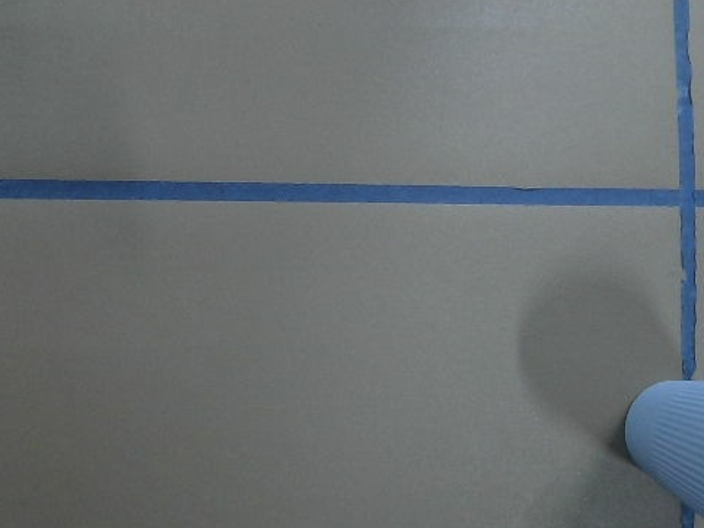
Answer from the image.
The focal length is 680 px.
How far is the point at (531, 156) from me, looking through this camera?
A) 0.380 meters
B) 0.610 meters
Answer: A
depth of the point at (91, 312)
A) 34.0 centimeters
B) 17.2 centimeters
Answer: A
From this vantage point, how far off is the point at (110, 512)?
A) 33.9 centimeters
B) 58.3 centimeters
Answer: A
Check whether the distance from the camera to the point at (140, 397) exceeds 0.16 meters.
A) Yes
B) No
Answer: A
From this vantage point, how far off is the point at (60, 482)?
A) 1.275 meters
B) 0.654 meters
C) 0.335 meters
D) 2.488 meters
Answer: C
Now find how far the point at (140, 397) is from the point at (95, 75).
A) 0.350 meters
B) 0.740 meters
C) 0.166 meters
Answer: C
